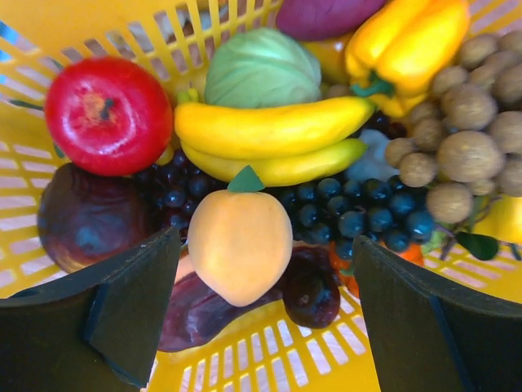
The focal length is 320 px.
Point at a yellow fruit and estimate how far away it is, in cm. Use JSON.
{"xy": [290, 171], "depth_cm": 24.4}
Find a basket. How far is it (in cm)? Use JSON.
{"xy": [262, 353], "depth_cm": 27.6}
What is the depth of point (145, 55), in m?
0.24
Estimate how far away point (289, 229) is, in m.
0.24
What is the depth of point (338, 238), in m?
0.23
